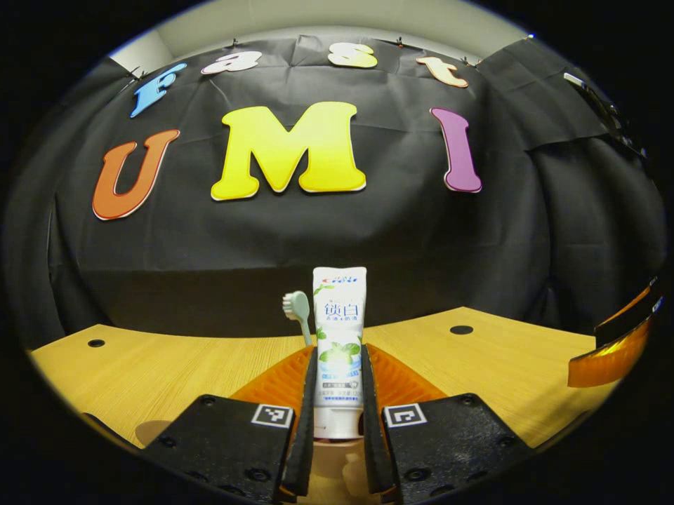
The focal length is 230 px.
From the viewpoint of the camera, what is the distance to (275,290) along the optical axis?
0.372 meters

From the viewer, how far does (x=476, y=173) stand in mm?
487

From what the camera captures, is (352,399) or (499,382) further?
(499,382)

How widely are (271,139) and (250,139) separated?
0.167 ft

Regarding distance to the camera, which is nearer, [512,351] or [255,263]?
[512,351]

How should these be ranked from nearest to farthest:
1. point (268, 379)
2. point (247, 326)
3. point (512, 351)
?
1. point (268, 379)
2. point (512, 351)
3. point (247, 326)

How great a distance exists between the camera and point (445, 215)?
0.461m

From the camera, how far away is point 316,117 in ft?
1.441

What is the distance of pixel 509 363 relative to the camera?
0.201 m

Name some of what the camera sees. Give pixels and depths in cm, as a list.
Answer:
- toothpaste (339, 329): 13.0 cm

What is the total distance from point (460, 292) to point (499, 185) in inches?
15.36

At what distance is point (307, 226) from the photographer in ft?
1.328

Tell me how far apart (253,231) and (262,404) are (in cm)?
36.1

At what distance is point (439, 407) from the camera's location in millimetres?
59

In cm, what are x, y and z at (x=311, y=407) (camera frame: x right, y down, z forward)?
(-1.2, 7.5, 7.2)

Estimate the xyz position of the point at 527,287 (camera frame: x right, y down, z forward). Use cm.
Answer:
(63.2, 13.2, 52.9)

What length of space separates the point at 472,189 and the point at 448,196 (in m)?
0.094

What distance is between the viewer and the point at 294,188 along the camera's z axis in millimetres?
422
